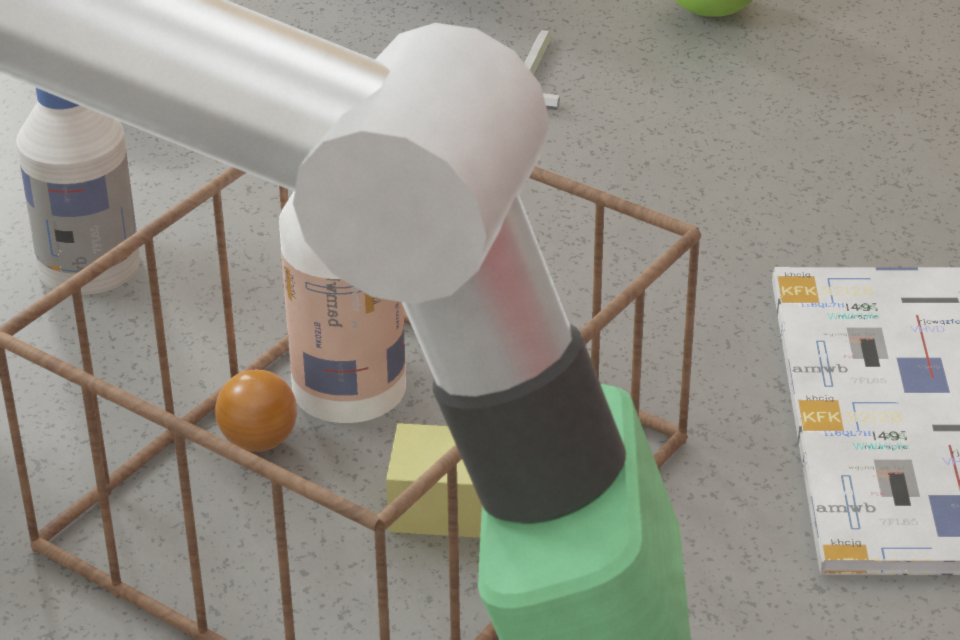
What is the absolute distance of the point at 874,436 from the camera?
1.109m

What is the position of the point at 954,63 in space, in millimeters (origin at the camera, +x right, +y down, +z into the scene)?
(319, -173, 1431)

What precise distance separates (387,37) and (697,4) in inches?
8.43

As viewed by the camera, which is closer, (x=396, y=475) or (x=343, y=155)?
(x=343, y=155)

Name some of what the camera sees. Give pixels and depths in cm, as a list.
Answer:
- ball (256, 410): 109.1 cm

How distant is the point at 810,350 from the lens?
1.167 m

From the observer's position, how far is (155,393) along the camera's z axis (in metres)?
1.158

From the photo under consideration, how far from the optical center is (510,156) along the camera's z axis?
623mm

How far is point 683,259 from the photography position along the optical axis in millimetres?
1253

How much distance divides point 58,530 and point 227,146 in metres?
0.485

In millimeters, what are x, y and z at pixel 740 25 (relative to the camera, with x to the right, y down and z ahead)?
(181, -204, 1474)

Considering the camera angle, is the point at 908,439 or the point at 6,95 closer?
the point at 908,439

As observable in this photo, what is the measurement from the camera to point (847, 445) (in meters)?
1.103

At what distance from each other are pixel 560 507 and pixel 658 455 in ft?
1.452

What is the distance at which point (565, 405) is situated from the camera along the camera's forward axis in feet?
2.143

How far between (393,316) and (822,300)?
256 millimetres

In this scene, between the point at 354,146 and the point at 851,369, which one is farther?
the point at 851,369

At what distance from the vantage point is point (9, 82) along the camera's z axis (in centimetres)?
142.1
